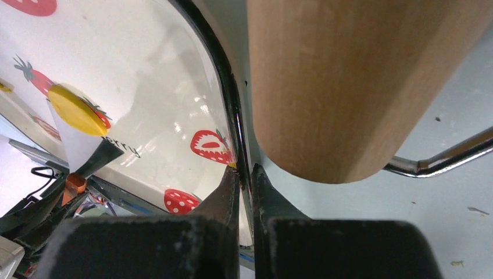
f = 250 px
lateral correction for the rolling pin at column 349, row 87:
Right.
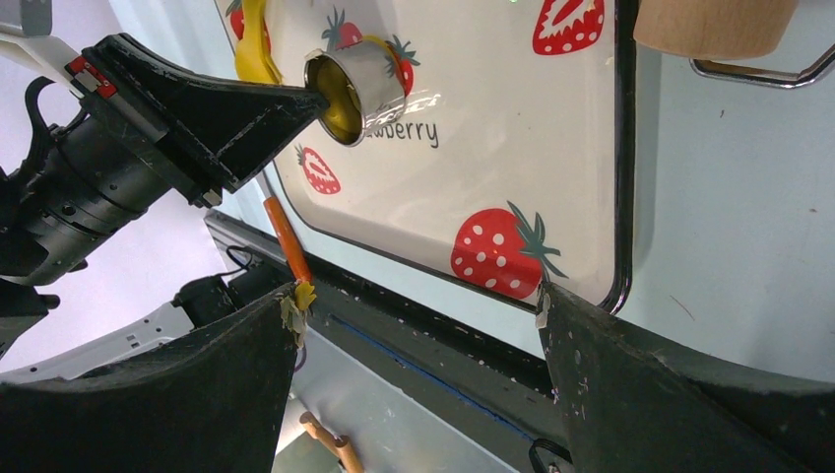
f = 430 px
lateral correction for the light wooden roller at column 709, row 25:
Right.
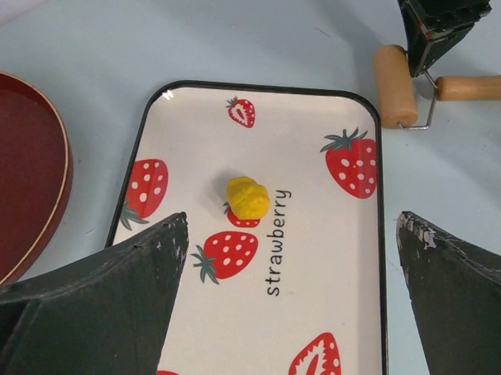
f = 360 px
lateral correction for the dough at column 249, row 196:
Left.
